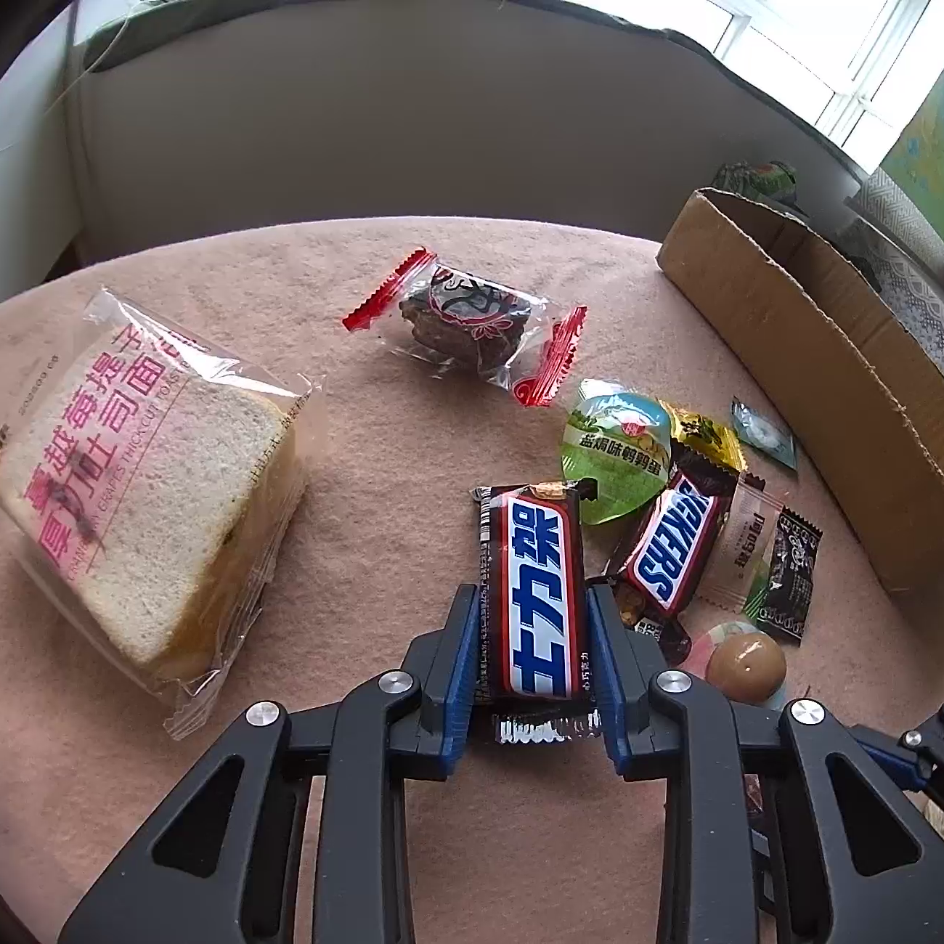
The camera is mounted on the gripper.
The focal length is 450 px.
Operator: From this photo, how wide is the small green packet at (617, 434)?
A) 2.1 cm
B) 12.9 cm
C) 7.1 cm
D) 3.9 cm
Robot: D
